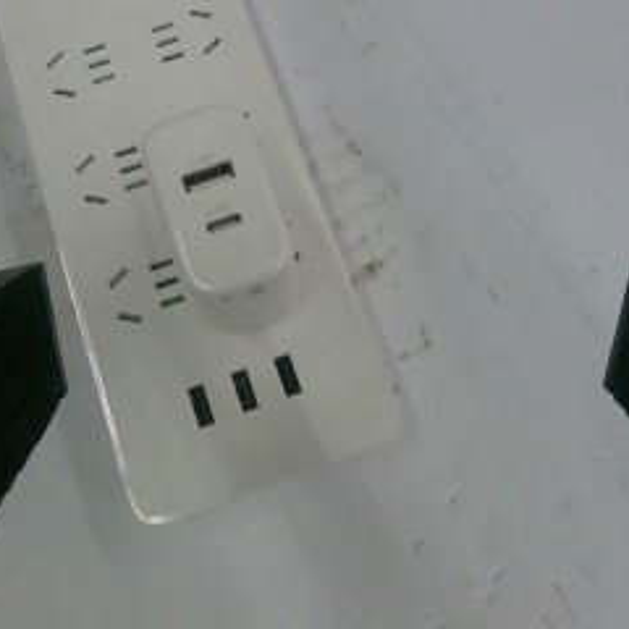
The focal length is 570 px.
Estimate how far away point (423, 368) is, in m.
0.20
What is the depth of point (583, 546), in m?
0.19
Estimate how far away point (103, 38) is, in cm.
20.1
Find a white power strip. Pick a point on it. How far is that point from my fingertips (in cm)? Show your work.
Where the fingertips would meet: pixel (332, 347), depth ≈ 11.2 cm
White power strip: pixel (245, 376), depth ≈ 17.6 cm
Ahead = object depth - fingertip depth = 17.6 - 11.2 = 6.4 cm
Right of the fingertips ≈ -2.2 cm
Down from the fingertips ≈ 1.3 cm
Straight-line distance = √(ahead² + right² + down²) = √(6.4² + (-2.2)² + 1.3²) = 6.9 cm
